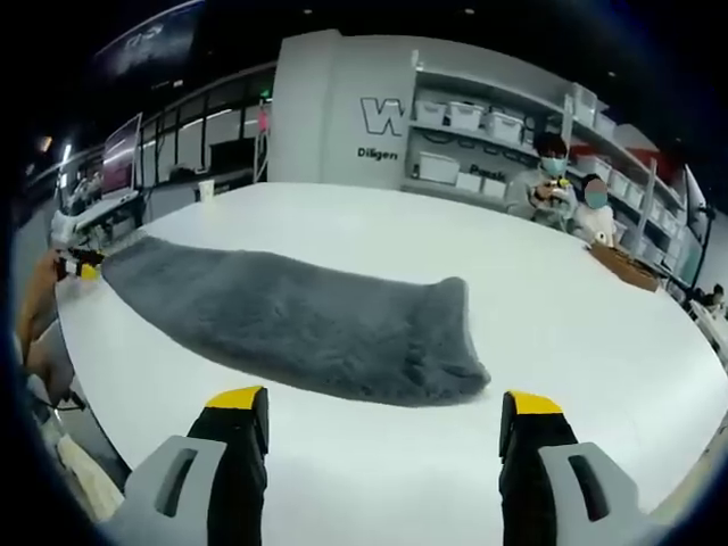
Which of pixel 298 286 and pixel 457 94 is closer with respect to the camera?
pixel 298 286

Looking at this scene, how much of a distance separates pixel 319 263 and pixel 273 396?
23.7 cm

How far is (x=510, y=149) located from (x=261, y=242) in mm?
2782

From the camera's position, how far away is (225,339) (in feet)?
0.661

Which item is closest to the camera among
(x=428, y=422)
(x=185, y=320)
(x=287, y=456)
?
(x=287, y=456)

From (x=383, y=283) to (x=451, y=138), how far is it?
2599 mm

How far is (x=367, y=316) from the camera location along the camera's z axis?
25.4 cm

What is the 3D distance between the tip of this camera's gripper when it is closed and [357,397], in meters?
0.068

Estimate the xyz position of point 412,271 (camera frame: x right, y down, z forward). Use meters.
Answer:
(0.057, -0.019, 0.379)

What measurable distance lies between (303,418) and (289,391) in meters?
0.027

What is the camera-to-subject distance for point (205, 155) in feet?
9.555

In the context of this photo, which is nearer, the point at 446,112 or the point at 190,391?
the point at 190,391

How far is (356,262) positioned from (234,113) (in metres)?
4.085

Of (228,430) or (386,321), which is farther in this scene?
(386,321)

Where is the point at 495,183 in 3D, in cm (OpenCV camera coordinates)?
(119.4, -100.0, 206.3)

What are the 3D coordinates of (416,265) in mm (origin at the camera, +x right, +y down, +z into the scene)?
(68, -29, 400)

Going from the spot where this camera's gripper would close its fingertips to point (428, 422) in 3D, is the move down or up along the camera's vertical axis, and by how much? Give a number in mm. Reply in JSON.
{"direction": "down", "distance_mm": 53}

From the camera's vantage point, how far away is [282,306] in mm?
246

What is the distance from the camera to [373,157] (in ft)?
8.114

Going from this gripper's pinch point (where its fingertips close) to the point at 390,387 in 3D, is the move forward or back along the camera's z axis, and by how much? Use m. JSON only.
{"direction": "forward", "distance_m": 0.060}

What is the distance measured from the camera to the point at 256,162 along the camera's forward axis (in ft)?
7.662

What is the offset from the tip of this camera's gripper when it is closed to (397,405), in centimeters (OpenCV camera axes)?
(0.6, 4.3, 4.8)

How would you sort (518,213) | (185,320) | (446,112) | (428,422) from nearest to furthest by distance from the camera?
(428,422) < (185,320) < (518,213) < (446,112)

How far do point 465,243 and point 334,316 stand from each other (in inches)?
15.82

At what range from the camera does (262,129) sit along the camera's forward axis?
2112 mm

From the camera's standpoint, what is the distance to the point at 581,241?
914 millimetres

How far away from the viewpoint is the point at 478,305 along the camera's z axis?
12.27 inches
